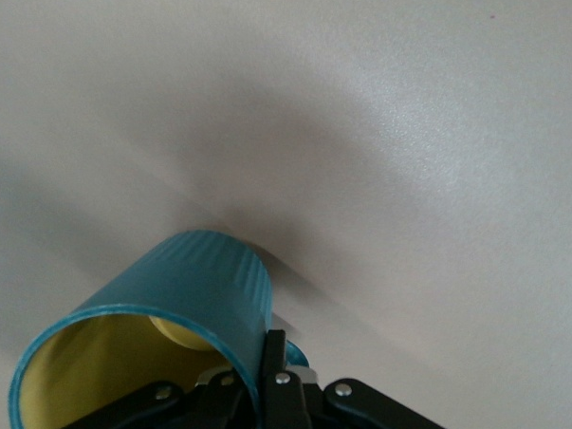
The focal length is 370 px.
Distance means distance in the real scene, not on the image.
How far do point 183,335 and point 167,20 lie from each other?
0.557 ft

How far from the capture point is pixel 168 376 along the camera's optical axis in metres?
0.19

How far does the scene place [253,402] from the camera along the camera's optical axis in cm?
11.6

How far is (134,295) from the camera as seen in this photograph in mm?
121

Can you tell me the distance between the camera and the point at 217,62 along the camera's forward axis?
0.19 metres

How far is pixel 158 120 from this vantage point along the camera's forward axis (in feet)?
0.66

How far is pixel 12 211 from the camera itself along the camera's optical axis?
225 mm

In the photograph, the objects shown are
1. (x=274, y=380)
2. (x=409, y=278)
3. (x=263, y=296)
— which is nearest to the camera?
(x=274, y=380)

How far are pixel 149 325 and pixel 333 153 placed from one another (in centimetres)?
13.9

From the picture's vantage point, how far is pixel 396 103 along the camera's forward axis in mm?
183

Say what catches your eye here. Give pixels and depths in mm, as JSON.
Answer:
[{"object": "teal cup", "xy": [173, 320], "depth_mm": 115}]

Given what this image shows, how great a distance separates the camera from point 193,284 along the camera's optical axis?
137 mm

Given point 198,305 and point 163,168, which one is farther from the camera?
point 163,168

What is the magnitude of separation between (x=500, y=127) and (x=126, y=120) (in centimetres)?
19.5

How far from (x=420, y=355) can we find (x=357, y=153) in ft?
0.41

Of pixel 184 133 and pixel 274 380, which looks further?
pixel 184 133

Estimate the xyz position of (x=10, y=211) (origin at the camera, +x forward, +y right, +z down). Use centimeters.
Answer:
(22.5, -17.0, -0.2)

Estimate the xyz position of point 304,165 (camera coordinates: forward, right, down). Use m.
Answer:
(0.197, 0.010, -0.026)
